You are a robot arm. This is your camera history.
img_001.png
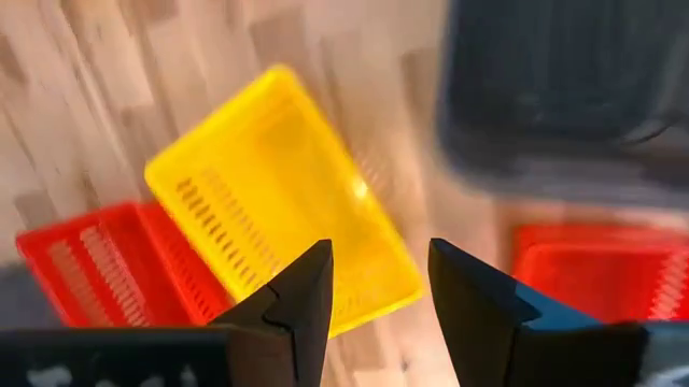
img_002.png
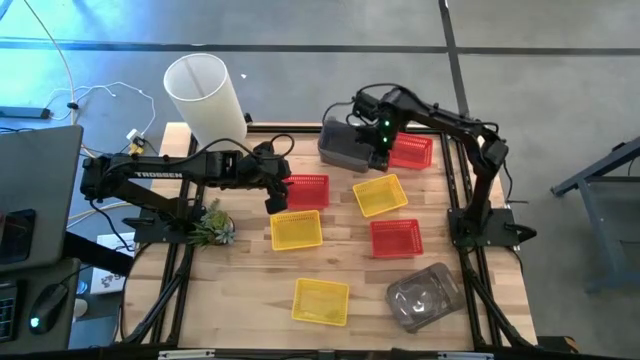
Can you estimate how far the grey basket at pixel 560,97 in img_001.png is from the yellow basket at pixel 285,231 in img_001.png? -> 8.1 inches
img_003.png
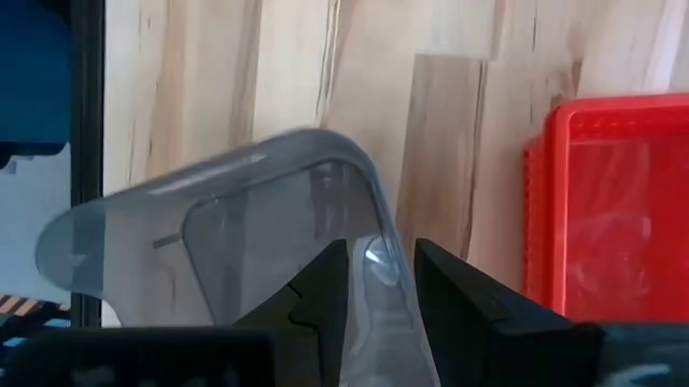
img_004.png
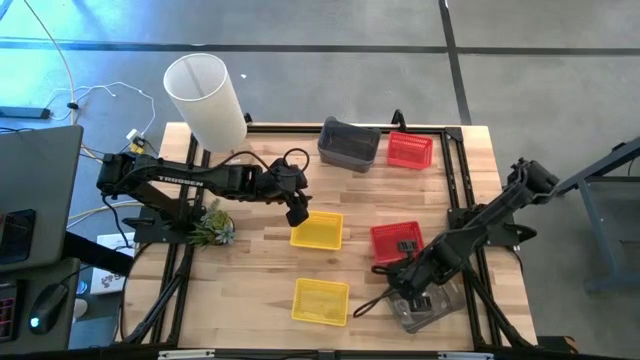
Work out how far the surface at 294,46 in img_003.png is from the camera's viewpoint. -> 7.7 inches
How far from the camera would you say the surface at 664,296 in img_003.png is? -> 7.5 inches
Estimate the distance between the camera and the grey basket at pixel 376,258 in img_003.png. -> 8.0 inches
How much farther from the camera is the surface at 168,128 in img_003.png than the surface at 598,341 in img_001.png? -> 6.4 inches
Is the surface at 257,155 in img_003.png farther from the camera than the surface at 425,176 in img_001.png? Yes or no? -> No
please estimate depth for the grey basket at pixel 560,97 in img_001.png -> 8.3 inches
